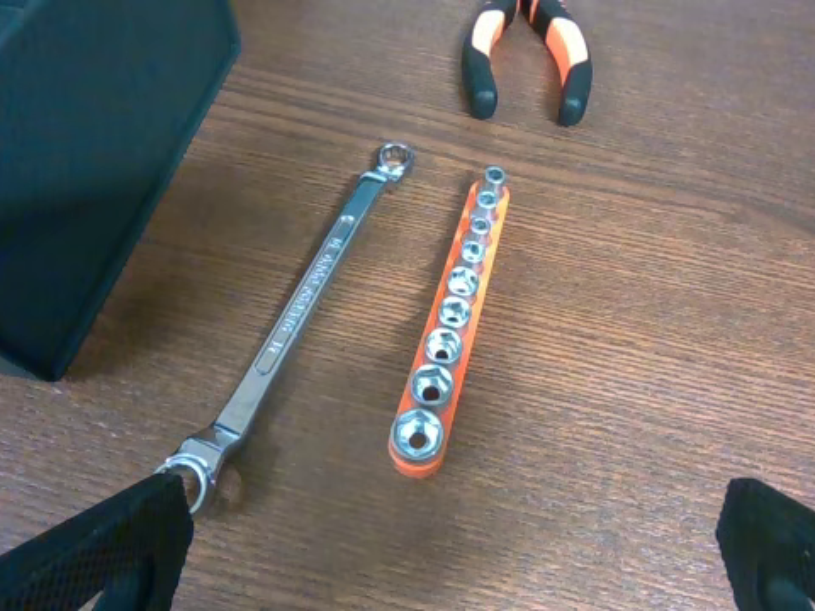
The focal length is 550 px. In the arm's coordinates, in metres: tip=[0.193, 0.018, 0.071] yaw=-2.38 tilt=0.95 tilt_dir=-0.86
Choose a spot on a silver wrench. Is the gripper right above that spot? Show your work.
Silver wrench: at (207, 448)
Spot straight below the gripper: (431, 554)
Gap right in the picture ≈ -0.071 m
Gap up in the picture ≈ 0.027 m
Picture right, in the arm's axes = (cos(yaw), sin(yaw)) = (cos(-2.38), sin(-2.38)) = (-0.724, -0.690)
Picture up, in the arm's axes = (-sin(yaw), cos(yaw)) = (0.690, -0.724)
Move = gap right × picture right + gap up × picture up = -0.071 × (-0.724, -0.690) + 0.027 × (0.690, -0.724) = (0.070, 0.029) m
New position = tip + move = (0.193, 0.018) + (0.070, 0.029) = (0.263, 0.047) m
Length of the move = √(0.070² + 0.029²) = 0.076 m
Lined up (within 0.02 m)? 0.076 ≥ 0.02, so no
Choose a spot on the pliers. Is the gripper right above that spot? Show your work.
Pliers: at (573, 65)
Spot straight below the gripper: (431, 554)
Gap right in the picture ≈ 0.059 m
Gap up in the picture ≈ 0.211 m
Picture right, in the arm's axes = (cos(yaw), sin(yaw)) = (cos(-2.38), sin(-2.38)) = (-0.724, -0.690)
Picture up, in the arm's axes = (-sin(yaw), cos(yaw)) = (0.690, -0.724)
Move = gap right × picture right + gap up × picture up = 0.059 × (-0.724, -0.690) + 0.211 × (0.690, -0.724) = (0.103, -0.193) m
New position = tip + move = (0.193, 0.018) + (0.103, -0.193) = (0.296, -0.175) m
Length of the move = √(0.103² + (-0.193)²) = 0.219 m
Lined up (within 0.02 m)? 0.219 ≥ 0.02, so no
